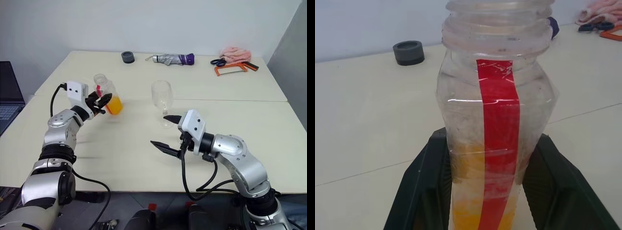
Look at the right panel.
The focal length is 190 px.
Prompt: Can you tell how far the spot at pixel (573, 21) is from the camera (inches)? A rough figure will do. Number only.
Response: 24

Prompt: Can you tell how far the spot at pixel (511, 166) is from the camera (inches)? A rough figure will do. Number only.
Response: 3

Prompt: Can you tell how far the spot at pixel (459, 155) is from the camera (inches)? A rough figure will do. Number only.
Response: 3

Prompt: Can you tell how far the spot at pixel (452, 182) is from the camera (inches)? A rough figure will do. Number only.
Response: 3

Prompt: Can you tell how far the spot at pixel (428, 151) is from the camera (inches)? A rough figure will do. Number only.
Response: 3

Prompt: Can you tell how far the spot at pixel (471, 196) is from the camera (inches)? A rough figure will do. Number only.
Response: 3

